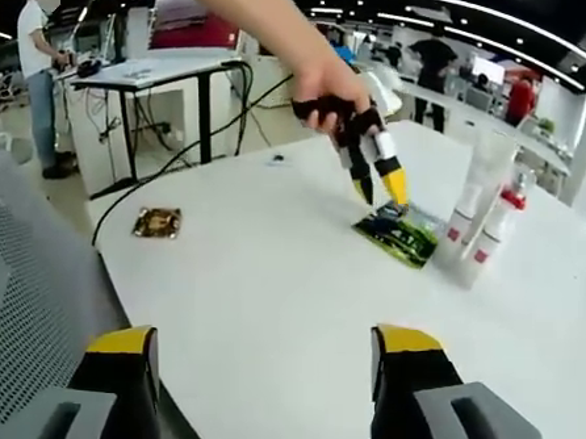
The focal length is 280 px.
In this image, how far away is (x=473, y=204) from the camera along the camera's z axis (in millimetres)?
280

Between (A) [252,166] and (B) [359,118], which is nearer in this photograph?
(B) [359,118]

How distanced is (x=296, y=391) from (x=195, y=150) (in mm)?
2029

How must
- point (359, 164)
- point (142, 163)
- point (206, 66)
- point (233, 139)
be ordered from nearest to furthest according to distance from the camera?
point (359, 164), point (206, 66), point (142, 163), point (233, 139)

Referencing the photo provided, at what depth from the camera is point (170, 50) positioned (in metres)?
0.550

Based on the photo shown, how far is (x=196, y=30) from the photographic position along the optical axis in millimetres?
503

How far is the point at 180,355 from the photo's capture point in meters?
0.207

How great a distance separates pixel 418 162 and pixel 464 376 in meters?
0.565

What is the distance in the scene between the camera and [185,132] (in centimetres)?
182.6

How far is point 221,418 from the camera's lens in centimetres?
17.0

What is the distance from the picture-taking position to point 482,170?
0.902 ft

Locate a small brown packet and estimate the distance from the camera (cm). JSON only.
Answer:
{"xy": [159, 221], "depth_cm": 34.4}

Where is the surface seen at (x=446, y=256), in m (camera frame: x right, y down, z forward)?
(0.209, 0.052, 0.335)

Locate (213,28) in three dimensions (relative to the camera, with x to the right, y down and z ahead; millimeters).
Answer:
(-163, -417, 483)

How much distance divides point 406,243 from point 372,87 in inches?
8.72

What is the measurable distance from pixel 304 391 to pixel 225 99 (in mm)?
2056

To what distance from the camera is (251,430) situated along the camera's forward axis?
0.166m

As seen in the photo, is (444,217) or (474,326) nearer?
(474,326)
